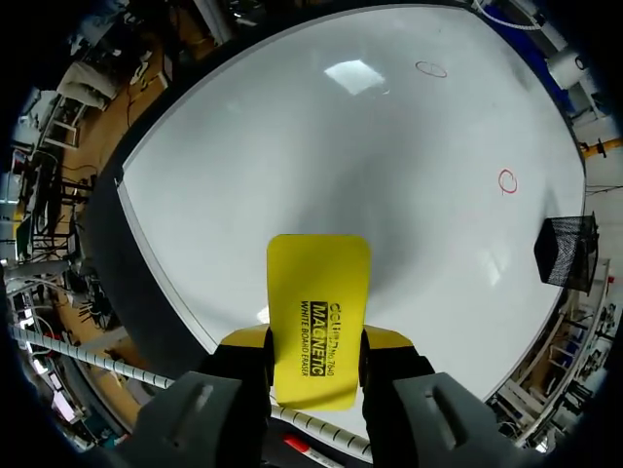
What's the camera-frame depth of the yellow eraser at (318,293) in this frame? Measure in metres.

0.089 metres.

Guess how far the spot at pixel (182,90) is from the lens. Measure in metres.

0.158 metres.

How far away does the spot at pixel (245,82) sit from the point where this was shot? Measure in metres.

0.157 metres.

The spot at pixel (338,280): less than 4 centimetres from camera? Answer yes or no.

No.

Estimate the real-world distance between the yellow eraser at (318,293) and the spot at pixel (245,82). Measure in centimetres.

21.0 centimetres.

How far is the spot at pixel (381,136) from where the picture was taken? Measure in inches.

6.1 inches.

